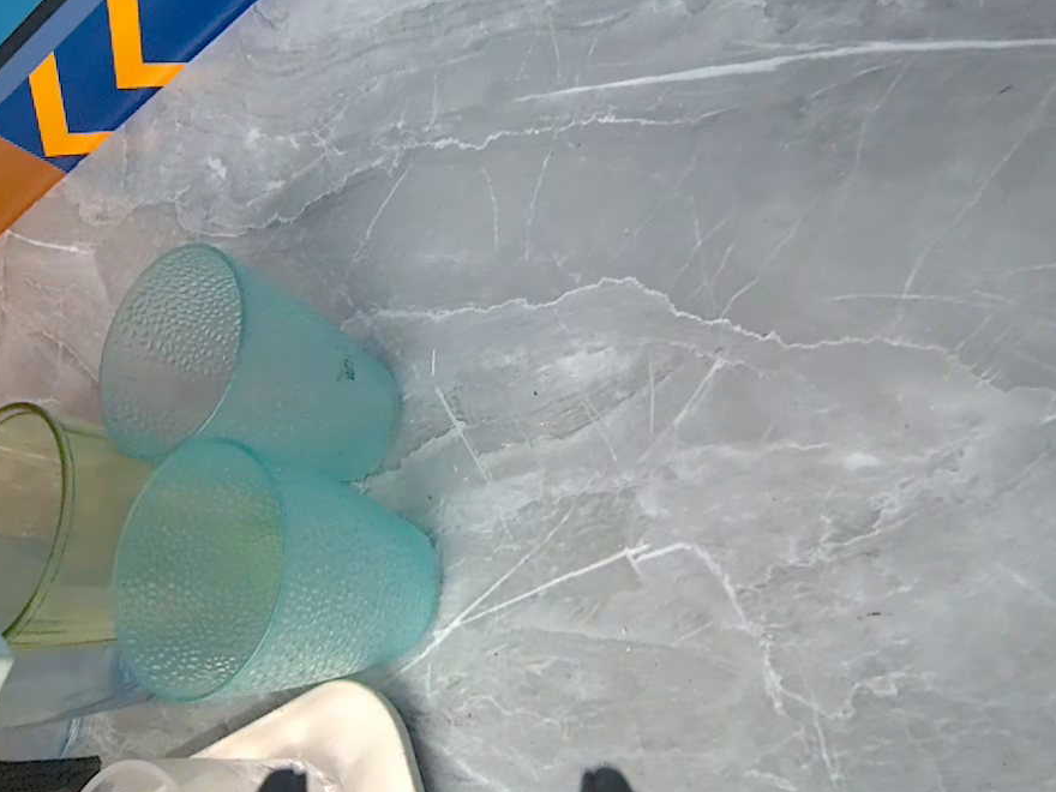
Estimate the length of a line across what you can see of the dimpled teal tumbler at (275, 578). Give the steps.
Physical span ≈ 7.1 cm
Endpoints: (262, 458), (287, 688)
Apparent span = √((287 − 262)² + (688 − 458)²) = 231 px
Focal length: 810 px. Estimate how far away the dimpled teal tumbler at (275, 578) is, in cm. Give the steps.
Depth = focal length × physical span / apparent span = 810 × 7.1 / 231 = 24.9 cm
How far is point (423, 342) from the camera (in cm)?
39.0
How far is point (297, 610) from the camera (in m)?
0.255
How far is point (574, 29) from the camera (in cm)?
39.3
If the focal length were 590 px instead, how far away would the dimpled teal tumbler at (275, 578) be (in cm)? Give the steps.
Depth = focal length × physical span / apparent span = 590 × 7.1 / 231 = 18.1 cm
